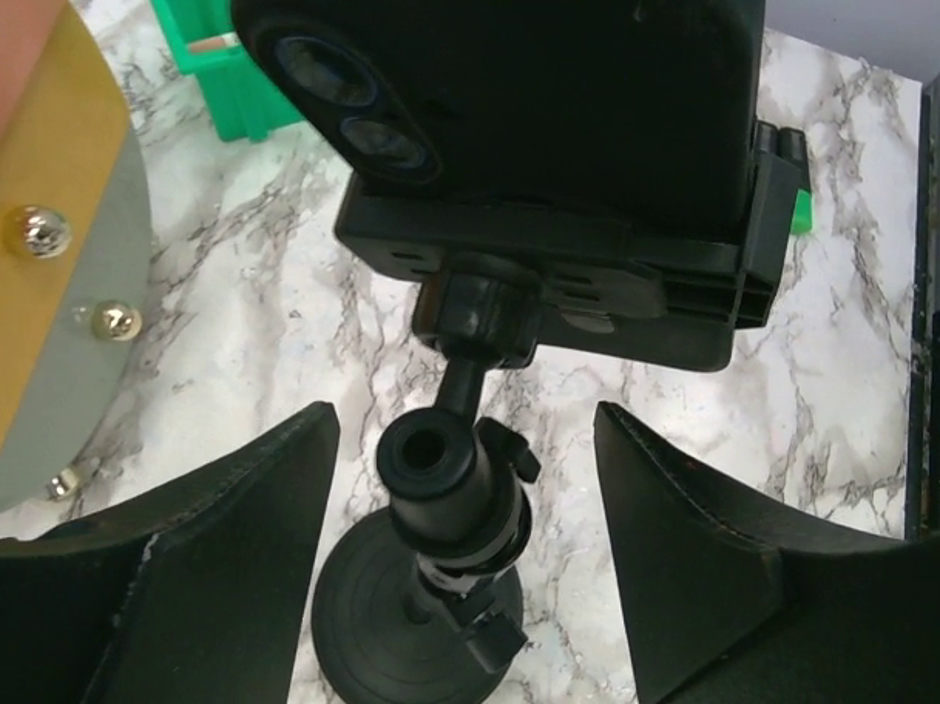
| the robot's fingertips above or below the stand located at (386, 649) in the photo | above |
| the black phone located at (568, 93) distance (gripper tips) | 8.8 cm |
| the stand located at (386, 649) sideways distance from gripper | left: 4.7 cm |
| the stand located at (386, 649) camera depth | 30.2 cm |
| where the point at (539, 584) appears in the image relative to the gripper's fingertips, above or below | below |
